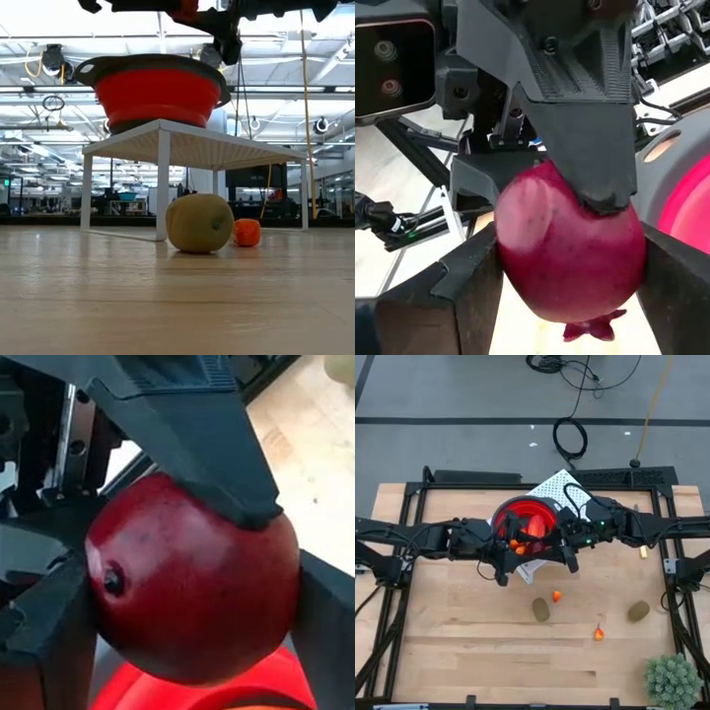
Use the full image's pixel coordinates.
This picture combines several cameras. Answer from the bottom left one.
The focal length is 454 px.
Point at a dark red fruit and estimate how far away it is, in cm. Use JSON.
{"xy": [189, 579], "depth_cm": 8.2}
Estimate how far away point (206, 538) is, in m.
0.084
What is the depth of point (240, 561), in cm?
8.4
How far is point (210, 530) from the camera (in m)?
0.084
